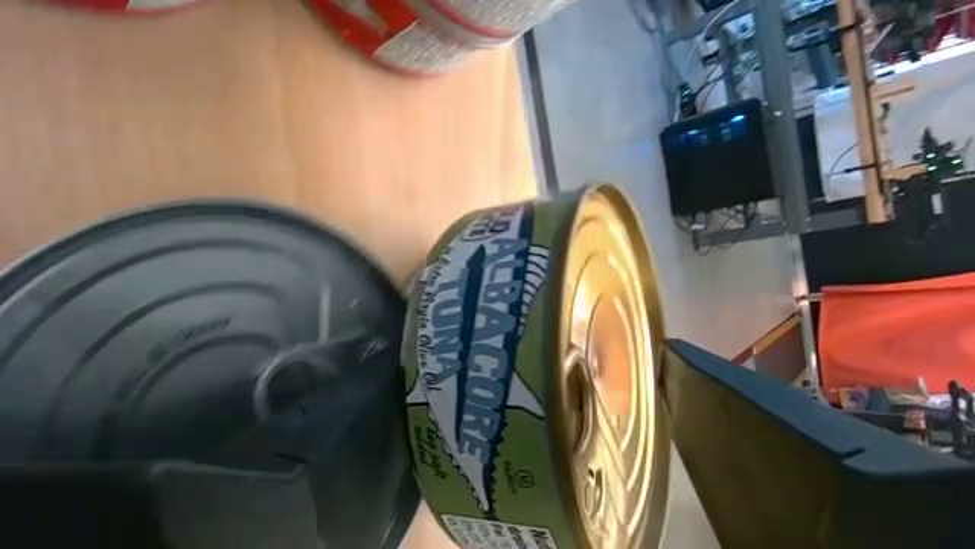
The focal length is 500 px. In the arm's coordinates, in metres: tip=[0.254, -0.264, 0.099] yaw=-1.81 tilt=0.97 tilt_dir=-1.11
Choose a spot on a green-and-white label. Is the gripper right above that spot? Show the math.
Green-and-white label: pixel (537, 388)
Where the gripper would land: (387, 362)
Offset right in the picture ≈ -0.025 m (measured parallel to the ground, though from here the point appears right of the landing spot)
Offset up in the picture ≈ -0.005 m
Picture right, in the arm's axes = (cos(yaw), sin(yaw)) = (cos(-1.81), sin(-1.81)) = (-0.237, -0.972)
Picture up, in the arm's axes = (-sin(yaw), cos(yaw)) = (0.972, -0.237)
Move = offset right · picture right + offset up · picture up = -0.025 · (-0.237, -0.972) + (-0.005) · (0.972, -0.237) = (0.001, 0.025) m
Target = tip + move = (0.254, -0.264) + (0.001, 0.025) = (0.255, -0.239) m
Distance to move = √(0.001² + 0.025²) = 0.025 m
Lined up (within 0.02 m)? 0.025 ≥ 0.02, so no
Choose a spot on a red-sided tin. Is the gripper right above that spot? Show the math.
Red-sided tin: pixel (419, 31)
Where the gripper would land: (387, 362)
Offset right in the picture ≈ -0.011 m (measured parallel to the ground, though from here the point appears right of the landing spot)
Offset up in the picture ≈ 0.093 m
Picture right, in the arm's axes = (cos(yaw), sin(yaw)) = (cos(-1.81), sin(-1.81)) = (-0.237, -0.972)
Picture up, in the arm's axes = (-sin(yaw), cos(yaw)) = (0.972, -0.237)
Move = offset right · picture right + offset up · picture up = -0.011 · (-0.237, -0.972) + 0.093 · (0.972, -0.237) = (0.093, -0.011) m
Target = tip + move = (0.254, -0.264) + (0.093, -0.011) = (0.347, -0.275) m
Distance to move = √(0.093² + (-0.011)²) = 0.094 m
Lined up (within 0.02 m)? 0.094 ≥ 0.02, so no
